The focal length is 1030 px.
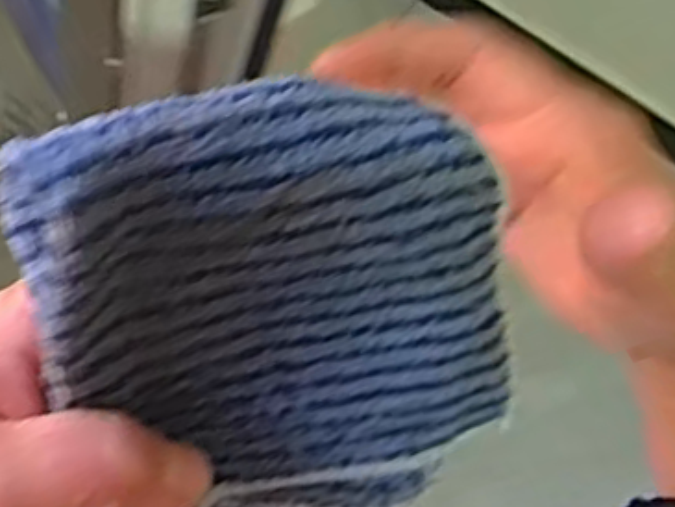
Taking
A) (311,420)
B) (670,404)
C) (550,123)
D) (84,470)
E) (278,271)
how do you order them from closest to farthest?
(84,470) < (278,271) < (311,420) < (550,123) < (670,404)

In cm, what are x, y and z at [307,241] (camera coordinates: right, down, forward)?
(-0.7, -0.3, 22.2)

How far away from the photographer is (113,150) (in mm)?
195

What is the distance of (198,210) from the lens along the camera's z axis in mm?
208

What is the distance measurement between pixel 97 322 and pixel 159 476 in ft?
0.116

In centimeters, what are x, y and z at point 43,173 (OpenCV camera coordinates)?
(-5.5, -1.5, 18.8)

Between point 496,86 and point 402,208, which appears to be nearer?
point 402,208

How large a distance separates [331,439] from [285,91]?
0.084m

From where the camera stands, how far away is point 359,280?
0.232 m

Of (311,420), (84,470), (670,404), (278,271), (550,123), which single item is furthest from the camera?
(670,404)

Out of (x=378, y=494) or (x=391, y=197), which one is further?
(x=378, y=494)

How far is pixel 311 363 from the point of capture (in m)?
0.240

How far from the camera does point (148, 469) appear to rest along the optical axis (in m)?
0.210

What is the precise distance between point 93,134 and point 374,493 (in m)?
0.117

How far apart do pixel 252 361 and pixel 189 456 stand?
0.026 metres

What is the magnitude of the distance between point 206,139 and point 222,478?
0.090 metres

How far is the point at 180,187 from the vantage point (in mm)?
204

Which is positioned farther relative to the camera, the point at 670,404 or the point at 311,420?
the point at 670,404

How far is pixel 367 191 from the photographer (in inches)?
8.72

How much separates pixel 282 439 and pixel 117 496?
0.170 feet

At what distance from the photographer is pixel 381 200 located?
0.735ft

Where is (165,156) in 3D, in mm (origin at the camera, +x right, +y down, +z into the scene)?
(-34, -19, 201)

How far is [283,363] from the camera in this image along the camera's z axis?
238mm
